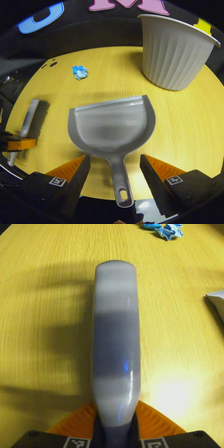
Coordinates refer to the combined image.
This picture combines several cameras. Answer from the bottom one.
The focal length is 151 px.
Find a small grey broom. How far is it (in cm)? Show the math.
Pixel: (116, 338)
Endpoints: (92, 380), (140, 380)
Size in the image = 140 - 92 = 48 px
Physical size ≈ 3.3 cm
Distance = focal length * physical size / size in the image = 151 * 3.3 / 48 = 10.4 cm
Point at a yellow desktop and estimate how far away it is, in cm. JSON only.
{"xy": [27, 325], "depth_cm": 15.6}
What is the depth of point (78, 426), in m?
0.082
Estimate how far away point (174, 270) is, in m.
0.188
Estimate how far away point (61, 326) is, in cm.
15.7
